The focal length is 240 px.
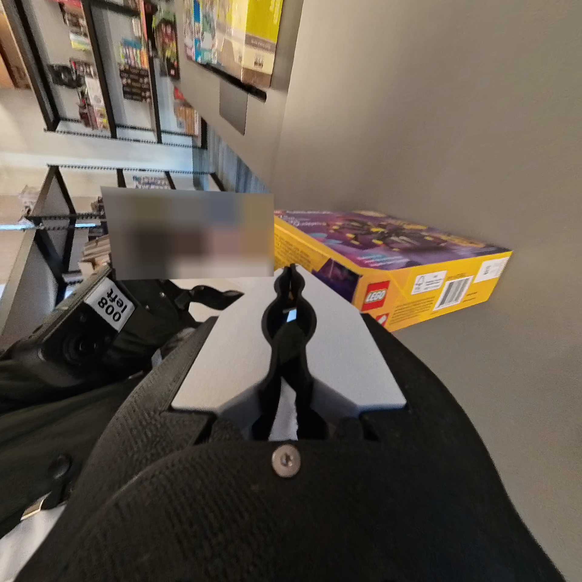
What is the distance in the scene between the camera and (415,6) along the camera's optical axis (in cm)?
21.3

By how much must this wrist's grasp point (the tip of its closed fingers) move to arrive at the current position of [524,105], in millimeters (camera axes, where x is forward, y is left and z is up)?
(12, -159, 112)

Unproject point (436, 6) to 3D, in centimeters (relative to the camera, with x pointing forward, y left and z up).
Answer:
(19.9, -11.9, 23.1)

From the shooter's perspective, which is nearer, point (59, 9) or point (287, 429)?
point (287, 429)

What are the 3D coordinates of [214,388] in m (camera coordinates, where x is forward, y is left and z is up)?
(0.069, 0.021, -0.028)

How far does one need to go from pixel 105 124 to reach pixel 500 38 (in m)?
4.33

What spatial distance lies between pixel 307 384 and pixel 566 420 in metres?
0.22

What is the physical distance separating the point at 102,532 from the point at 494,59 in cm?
30.3

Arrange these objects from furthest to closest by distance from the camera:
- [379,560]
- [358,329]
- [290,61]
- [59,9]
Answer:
1. [59,9]
2. [290,61]
3. [358,329]
4. [379,560]

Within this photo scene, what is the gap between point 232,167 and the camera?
286.2cm

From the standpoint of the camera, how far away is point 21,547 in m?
0.19

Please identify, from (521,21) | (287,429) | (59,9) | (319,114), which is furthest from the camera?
(59,9)

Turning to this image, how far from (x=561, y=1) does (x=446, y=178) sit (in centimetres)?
10.4

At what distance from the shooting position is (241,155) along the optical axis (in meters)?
0.71

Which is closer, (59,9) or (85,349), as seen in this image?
(85,349)

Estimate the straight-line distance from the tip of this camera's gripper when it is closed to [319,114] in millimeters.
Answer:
301

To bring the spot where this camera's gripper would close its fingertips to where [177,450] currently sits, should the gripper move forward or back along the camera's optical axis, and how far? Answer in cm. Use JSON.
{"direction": "back", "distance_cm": 9.8}

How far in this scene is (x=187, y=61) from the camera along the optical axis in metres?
1.09

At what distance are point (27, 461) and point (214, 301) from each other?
0.473 ft

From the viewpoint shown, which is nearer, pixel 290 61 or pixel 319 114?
pixel 319 114

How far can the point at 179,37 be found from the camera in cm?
115.8

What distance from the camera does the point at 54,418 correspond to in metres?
0.16

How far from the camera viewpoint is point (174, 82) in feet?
4.88

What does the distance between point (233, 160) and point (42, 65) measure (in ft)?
8.28

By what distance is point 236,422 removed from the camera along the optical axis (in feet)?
0.22

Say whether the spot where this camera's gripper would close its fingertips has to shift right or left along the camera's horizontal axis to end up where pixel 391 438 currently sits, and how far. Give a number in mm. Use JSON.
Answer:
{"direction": "right", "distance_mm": 25}

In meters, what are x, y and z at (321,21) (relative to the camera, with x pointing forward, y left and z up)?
(0.308, -0.038, 0.339)
